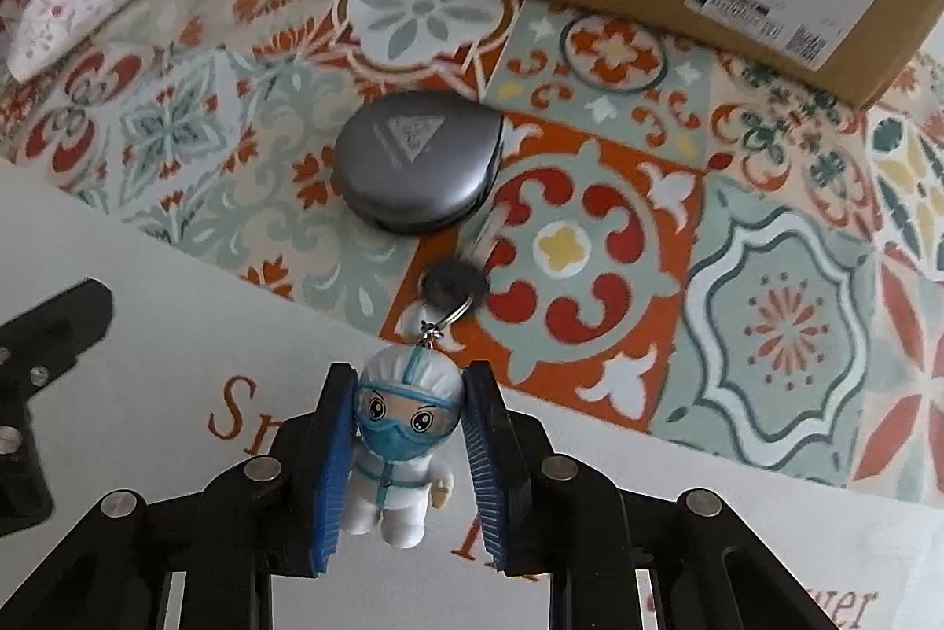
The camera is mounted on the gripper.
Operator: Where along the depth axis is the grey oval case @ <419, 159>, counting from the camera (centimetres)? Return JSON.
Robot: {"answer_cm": 15.0}
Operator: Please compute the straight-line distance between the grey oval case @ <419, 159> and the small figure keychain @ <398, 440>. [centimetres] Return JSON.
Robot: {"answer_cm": 8.7}
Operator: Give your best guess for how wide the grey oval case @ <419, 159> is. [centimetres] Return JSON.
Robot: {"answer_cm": 5.5}
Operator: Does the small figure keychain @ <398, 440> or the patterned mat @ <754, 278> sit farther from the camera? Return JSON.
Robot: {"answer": "patterned mat"}
